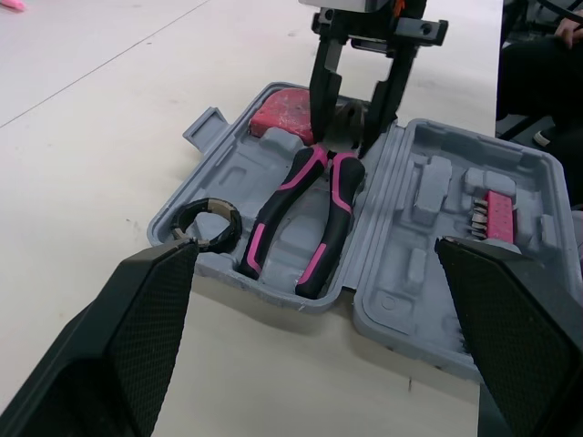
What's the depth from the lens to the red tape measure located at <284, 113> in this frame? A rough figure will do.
294 mm
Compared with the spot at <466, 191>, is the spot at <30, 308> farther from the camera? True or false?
False
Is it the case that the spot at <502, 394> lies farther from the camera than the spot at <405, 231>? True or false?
False
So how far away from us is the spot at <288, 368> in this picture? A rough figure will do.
184 mm
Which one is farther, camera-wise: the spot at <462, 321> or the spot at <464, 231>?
The spot at <464, 231>
